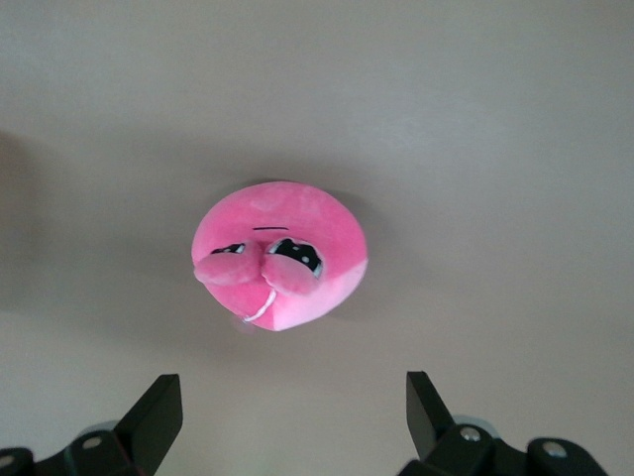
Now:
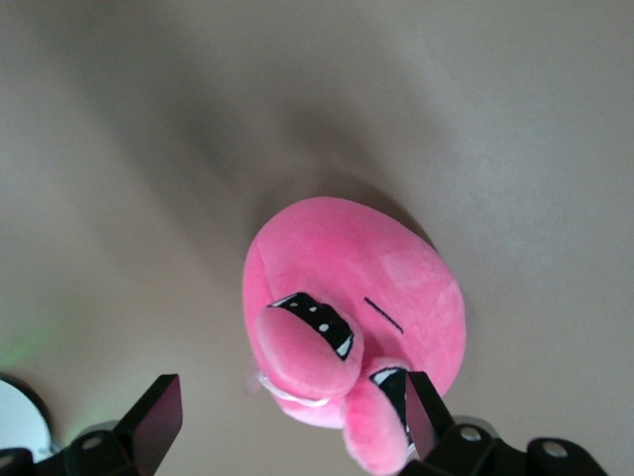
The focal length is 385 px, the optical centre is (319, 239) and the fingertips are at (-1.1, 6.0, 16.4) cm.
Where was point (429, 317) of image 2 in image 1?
[301, 212]
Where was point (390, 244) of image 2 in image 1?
[251, 196]
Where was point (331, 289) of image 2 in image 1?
[231, 237]
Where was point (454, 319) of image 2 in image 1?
[322, 204]
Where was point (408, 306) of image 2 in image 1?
[282, 215]
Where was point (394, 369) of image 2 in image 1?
[280, 241]
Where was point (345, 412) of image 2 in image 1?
[265, 276]
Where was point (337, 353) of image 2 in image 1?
[236, 253]
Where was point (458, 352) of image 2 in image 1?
[343, 219]
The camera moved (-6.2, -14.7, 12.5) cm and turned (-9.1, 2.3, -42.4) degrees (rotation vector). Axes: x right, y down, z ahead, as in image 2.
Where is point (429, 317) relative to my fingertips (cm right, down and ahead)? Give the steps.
Same point in image 1: (301, 212)
Lens distortion: small
With the camera's turn undone = (301, 212) rotated by (9.1, -2.3, 42.4) degrees = (332, 144)
Parallax in y = 144 - 317 = -173 px
Pixels from centre = 144 - 239 = -95 px
Depth = (focal length · move down - pixels from centre · move ahead) / parallax = (385 · (-14.7) - (-95) · 12.5) / (-173) = (-5659.5 - (-1187.5)) / (-173) = -4472 / (-173) = 25.8 cm
Right of the camera = (x - centre x) · depth / focal length = (429 - 319) · 25.8 / 385 = 7.4 cm
Down from the camera = (y - centre y) · depth / focal length = (317 - 239) · 25.8 / 385 = 5.2 cm
From the fingertips = (right, down, depth) - fingertips = (7.4, 5.2, 25.8) - (-1.1, 6.0, 16.4) = (8.5, -0.8, 9.4) cm
Between the fingers? no
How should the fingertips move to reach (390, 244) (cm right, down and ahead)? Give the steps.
Same point in image 1: (251, 196)
Lens distortion: small
With the camera's turn undone = (251, 196) rotated by (9.1, -2.3, 42.4) degrees = (305, 95)
Parallax in y = 95 - 244 = -149 px
Pixels from centre = 95 - 239 = -144 px
Depth = (focal length · move down - pixels from centre · move ahead) / parallax = (385 · (-14.7) - (-144) · 12.5) / (-149) = (-5659.5 - (-1800)) / (-149) = -3859.5 / (-149) = 25.9 cm
Right of the camera = (x - centre x) · depth / focal length = (390 - 319) · 25.9 / 385 = 4.8 cm
Down from the camera = (y - centre y) · depth / focal length = (244 - 239) · 25.9 / 385 = 0.3 cm
From the fingertips = (right, down, depth) - fingertips = (4.8, 0.3, 25.9) - (-1.1, 6.0, 16.4) = (5.9, -5.7, 9.5) cm
Between the fingers? no
